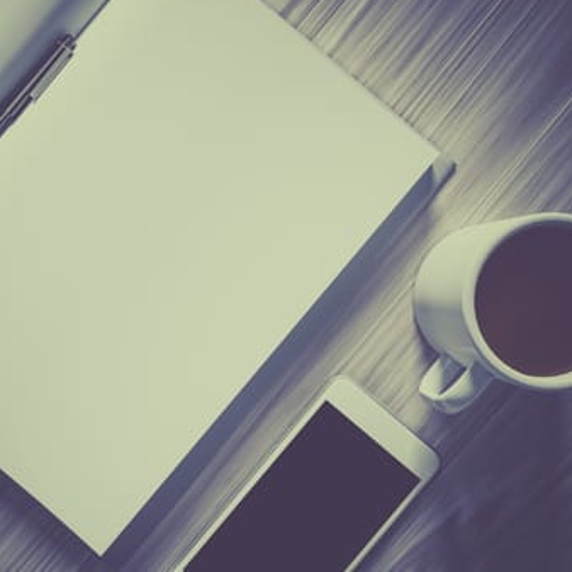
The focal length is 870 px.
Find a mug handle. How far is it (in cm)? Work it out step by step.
Position in the image: (454, 384)
Endpoints: (420, 389), (491, 379)
Apparent span = sqrt((491 - 420)^2 + (389 - 379)^2) = 72 px
Actual span ≈ 3.5 cm
Distance from the camera = focal length * actual span / apparent span = 870 * 3.5 / 72 = 42.3 cm
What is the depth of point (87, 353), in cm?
41.5
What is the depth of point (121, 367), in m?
0.414
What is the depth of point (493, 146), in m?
0.456
